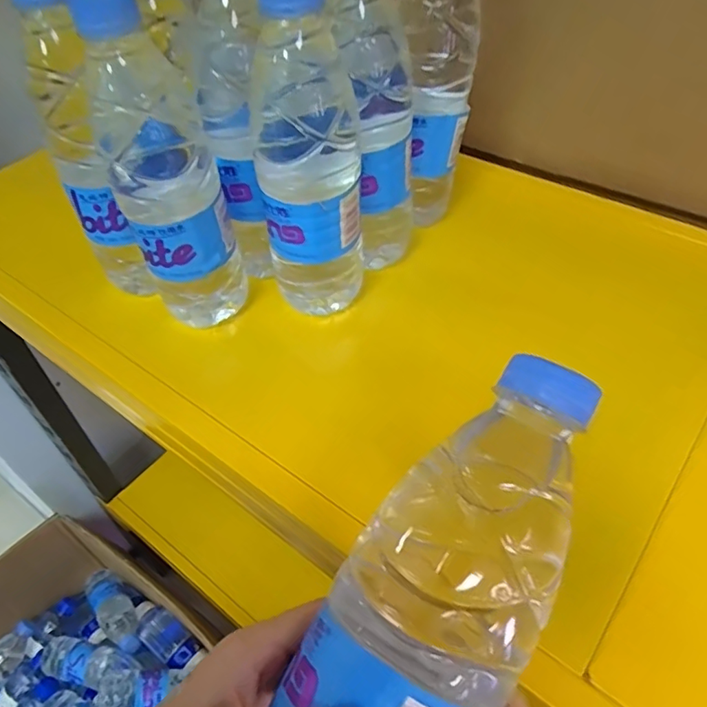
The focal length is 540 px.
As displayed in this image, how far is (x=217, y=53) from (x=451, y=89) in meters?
0.17

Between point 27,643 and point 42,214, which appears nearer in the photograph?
point 42,214

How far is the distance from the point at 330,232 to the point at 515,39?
283mm

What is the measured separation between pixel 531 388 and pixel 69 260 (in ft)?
2.82

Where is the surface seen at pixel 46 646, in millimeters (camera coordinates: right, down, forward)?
(-552, 525, 886)

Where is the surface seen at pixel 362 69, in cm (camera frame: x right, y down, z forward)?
(0.4, -17.3, 35.0)

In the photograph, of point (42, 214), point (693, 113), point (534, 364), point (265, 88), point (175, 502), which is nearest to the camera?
point (534, 364)

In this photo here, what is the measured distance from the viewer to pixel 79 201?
36.3 cm

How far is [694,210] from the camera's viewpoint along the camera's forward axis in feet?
1.65

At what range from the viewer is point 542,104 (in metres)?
0.52

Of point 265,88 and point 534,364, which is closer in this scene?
point 534,364

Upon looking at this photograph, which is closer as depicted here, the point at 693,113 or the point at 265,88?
the point at 265,88

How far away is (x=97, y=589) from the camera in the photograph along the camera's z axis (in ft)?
3.09

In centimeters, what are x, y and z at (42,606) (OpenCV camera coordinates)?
(-56.3, 45.8, 90.0)

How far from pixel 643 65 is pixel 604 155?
0.07m

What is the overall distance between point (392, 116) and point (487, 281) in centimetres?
15.4

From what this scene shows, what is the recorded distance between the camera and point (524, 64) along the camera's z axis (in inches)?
20.05

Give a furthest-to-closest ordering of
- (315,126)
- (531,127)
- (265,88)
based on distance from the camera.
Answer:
(531,127), (315,126), (265,88)

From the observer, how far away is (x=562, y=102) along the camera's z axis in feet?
1.69

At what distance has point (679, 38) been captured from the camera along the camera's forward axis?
1.523 ft

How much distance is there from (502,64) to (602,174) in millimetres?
133

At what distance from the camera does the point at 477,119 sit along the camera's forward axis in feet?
1.80

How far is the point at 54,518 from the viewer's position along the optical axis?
84.5cm
